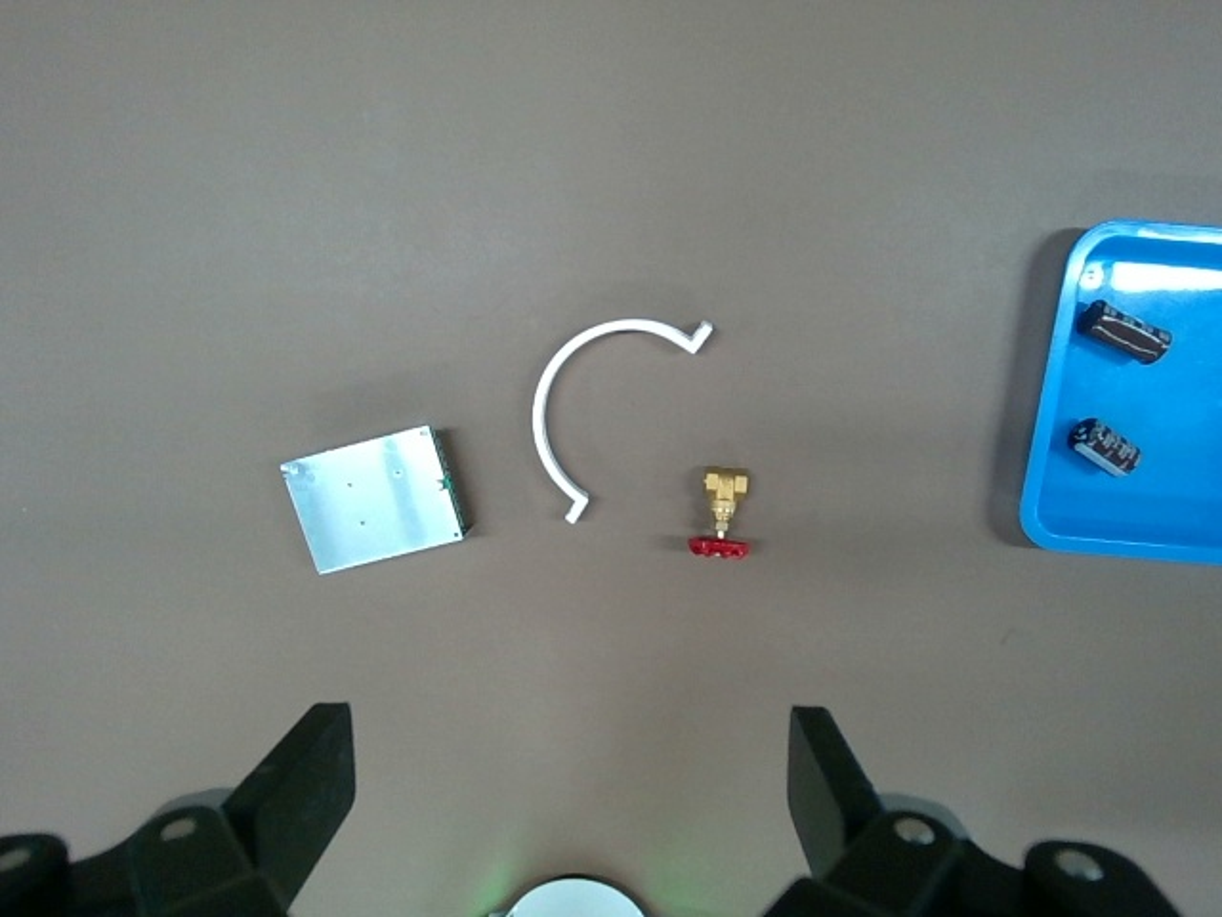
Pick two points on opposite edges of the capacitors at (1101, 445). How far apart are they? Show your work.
True size ≈ 5.6 cm
Edge pixels: (1074, 427), (1134, 467)
Apparent size = sqrt((1134 - 1074)^2 + (467 - 427)^2) = 72 px
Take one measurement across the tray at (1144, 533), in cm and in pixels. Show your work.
True size ≈ 26.8 cm
Edge pixels: (1120, 220), (1120, 554)
Apparent size = 554 - 220 = 334 px
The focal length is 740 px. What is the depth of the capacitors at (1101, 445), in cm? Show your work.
Distance from the camera = focal length * true size / apparent size = 740 * 5.6 / 72 = 57.6 cm
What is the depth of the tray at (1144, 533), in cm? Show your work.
Distance from the camera = focal length * true size / apparent size = 740 * 26.8 / 334 = 59.4 cm
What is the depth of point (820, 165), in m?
0.586
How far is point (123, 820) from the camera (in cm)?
70.8
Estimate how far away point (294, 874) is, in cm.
12.3
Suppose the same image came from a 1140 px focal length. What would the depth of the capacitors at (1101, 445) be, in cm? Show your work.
Distance from the camera = focal length * true size / apparent size = 1140 * 5.6 / 72 = 88.7 cm
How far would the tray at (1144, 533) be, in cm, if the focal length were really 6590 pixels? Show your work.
Distance from the camera = focal length * true size / apparent size = 6590 * 26.8 / 334 = 528.8 cm
